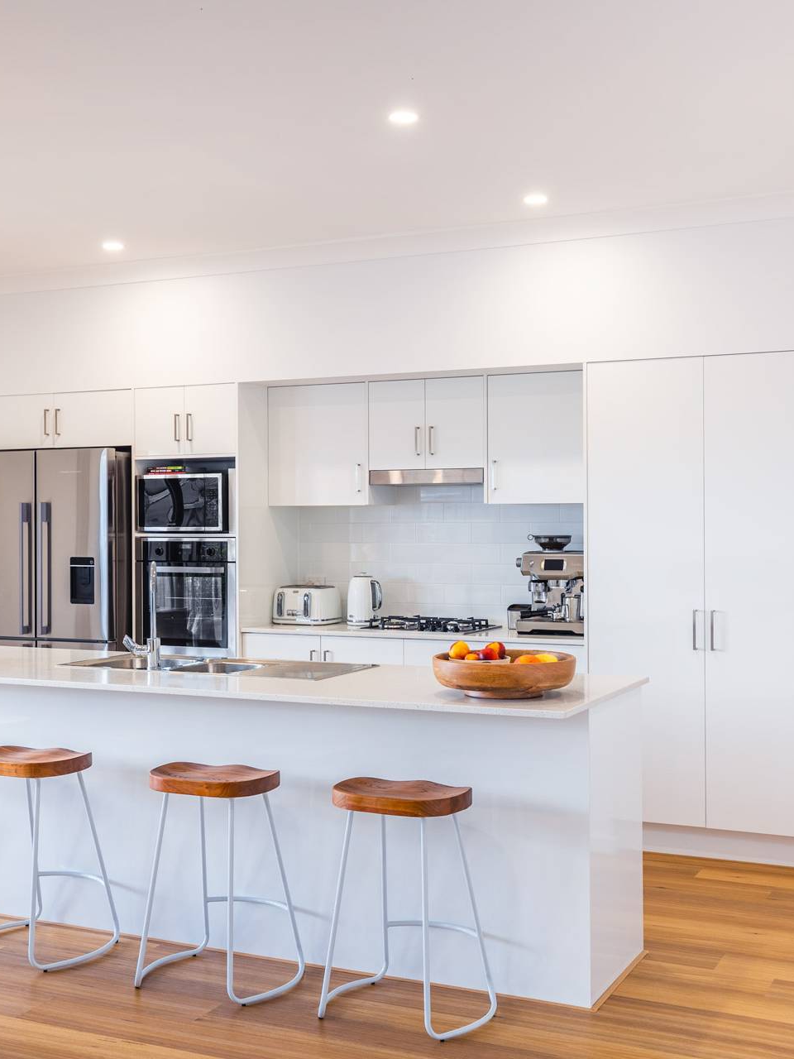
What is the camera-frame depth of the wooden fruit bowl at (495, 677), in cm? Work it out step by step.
Opposite edges: (433, 672), (575, 672)
Real size across the view ≈ 38.9 cm
Size in the image = 575 − 433 = 142 px
Focal length ≈ 1190 px
Distance from the camera = focal length × real size ÷ size in the image = 1190 × 38.9 ÷ 142 = 326.0 cm
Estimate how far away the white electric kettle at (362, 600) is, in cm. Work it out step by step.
Opposite edges: (364, 574), (364, 627)
Real size across the view ≈ 26.1 cm
Size in the image = 627 − 574 = 53 px
Distance from the camera = focal length × real size ÷ size in the image = 1190 × 26.1 ÷ 53 = 586.0 cm
